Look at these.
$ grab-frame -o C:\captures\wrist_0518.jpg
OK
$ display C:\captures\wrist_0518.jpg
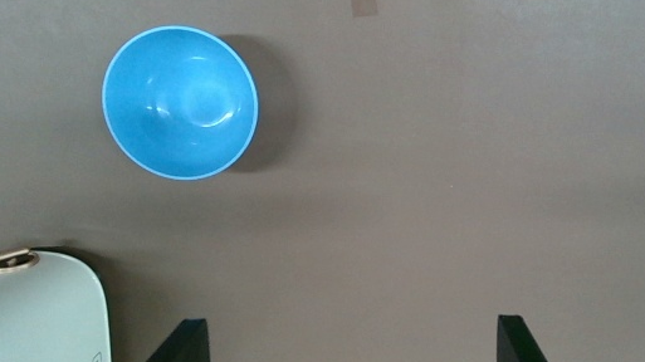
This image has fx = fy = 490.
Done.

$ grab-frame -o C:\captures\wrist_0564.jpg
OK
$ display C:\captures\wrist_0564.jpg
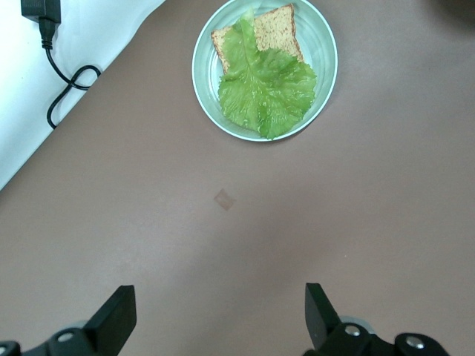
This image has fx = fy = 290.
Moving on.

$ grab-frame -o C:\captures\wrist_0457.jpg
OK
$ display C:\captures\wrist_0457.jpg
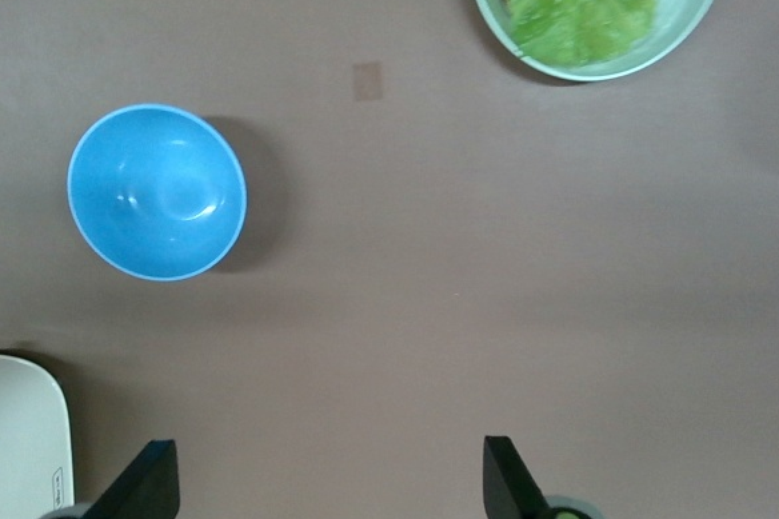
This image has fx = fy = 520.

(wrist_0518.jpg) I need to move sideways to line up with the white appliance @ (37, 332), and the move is 28.8 centimeters to the left.
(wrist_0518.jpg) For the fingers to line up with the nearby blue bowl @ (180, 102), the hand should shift 18.8 centimeters to the left.
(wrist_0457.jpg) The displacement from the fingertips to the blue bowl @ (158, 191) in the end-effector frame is 16.6 centimeters to the left, 9.0 centimeters up and 28.1 centimeters forward.
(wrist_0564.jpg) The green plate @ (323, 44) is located 34.8 centimeters from the end effector's fingertips.
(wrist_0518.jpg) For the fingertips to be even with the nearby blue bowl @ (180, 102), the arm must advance 30.9 centimeters.
